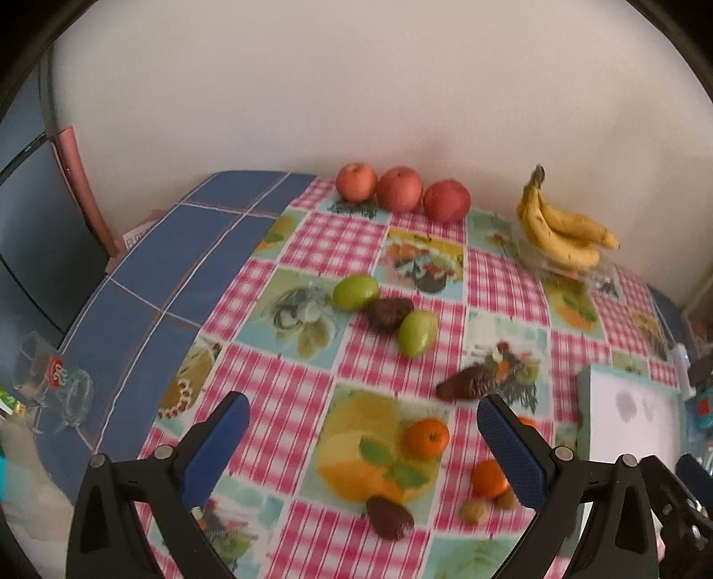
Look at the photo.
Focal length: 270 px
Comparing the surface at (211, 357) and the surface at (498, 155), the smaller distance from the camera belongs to the surface at (211, 357).
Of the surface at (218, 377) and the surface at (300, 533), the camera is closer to the surface at (300, 533).
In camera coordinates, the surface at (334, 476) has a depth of 20.6 cm.
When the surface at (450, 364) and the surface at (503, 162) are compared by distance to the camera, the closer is the surface at (450, 364).
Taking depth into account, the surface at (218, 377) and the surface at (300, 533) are 17.5 cm apart.
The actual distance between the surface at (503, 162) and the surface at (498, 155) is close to 1.6 cm.
